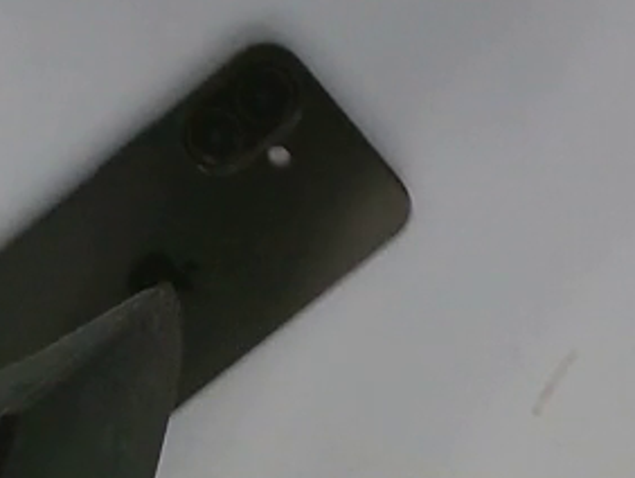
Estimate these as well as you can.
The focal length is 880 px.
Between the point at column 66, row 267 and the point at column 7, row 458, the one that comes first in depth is the point at column 7, row 458.
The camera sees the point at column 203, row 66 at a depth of 24.9 centimetres.
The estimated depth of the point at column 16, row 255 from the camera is 26.1 centimetres.
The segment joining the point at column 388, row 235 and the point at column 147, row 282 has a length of 7.2 centimetres.
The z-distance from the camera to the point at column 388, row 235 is 26.5 centimetres.
